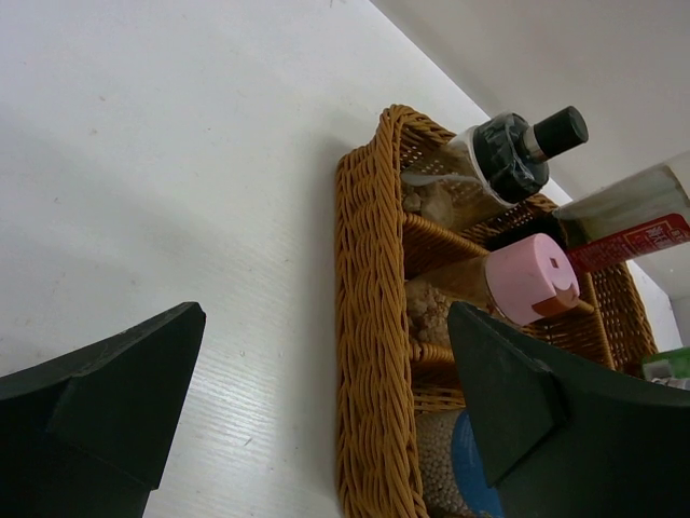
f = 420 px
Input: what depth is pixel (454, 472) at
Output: Around 22.7 centimetres.
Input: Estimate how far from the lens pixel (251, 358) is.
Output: Around 23.4 centimetres.
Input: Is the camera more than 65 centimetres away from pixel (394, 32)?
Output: No.
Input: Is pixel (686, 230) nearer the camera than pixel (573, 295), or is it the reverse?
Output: Pixel (573, 295).
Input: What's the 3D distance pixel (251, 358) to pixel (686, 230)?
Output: Around 31.9 centimetres.
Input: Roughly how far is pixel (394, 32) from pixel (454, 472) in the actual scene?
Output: Around 46.4 centimetres.
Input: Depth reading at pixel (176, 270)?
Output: Around 22.6 centimetres.
